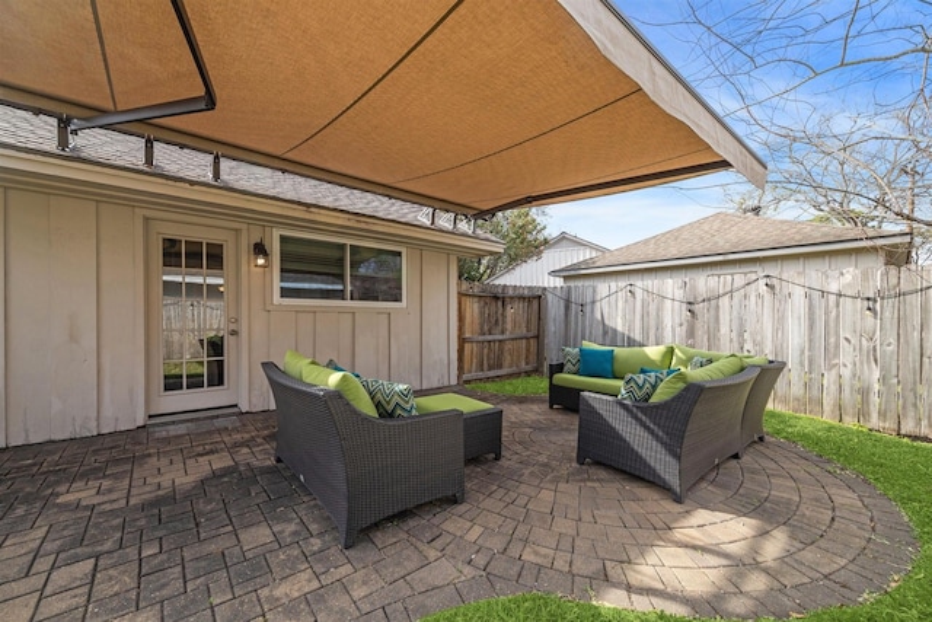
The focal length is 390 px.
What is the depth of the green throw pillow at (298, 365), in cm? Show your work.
Endpoints: (287, 350), (317, 364)
Real size: about 26.4 cm
Size in the image = sqrt((317 - 287)^2 + (364 - 350)^2) = 33 px
Depth = focal length * real size / size in the image = 390 * 26.4 / 33 = 312.0 cm
